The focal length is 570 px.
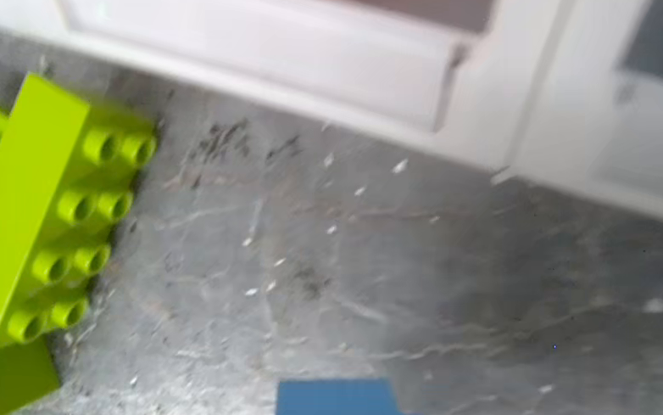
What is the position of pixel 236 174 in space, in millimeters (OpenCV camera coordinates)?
(-27, -9, 164)

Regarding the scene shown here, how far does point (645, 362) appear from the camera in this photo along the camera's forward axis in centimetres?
14.1

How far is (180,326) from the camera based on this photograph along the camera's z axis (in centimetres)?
16.9

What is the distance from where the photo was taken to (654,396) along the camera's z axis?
5.53 inches

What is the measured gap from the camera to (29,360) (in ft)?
0.560

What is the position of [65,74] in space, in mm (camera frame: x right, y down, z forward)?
(-80, -38, 176)

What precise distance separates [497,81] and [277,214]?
0.079 m

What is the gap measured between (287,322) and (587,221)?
85 millimetres

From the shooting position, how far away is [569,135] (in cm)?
10.3

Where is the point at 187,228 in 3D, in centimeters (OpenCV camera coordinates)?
(-4.1, 0.5, 16.8)

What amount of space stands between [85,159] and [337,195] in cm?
6.5

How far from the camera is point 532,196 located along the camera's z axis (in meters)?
0.146

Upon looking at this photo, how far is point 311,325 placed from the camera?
6.32 inches

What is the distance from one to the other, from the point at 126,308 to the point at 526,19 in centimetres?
13.6

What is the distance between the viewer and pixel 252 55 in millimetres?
122

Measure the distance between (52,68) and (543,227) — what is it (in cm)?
15.0

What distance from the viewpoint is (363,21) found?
0.108 metres

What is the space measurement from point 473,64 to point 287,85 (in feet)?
0.138
